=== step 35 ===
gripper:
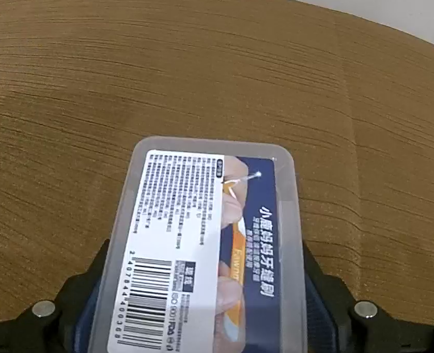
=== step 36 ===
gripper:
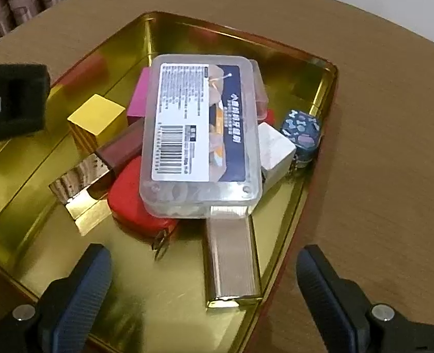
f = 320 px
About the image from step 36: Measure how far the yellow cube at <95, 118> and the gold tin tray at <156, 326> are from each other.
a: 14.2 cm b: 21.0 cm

a: 14.2 cm

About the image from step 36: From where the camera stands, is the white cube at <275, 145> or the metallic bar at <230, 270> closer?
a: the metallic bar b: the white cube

a: the metallic bar

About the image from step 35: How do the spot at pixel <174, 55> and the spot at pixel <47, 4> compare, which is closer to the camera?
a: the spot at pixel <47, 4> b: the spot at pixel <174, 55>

b: the spot at pixel <174, 55>

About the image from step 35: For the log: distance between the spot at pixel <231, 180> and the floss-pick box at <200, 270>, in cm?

3.1 cm

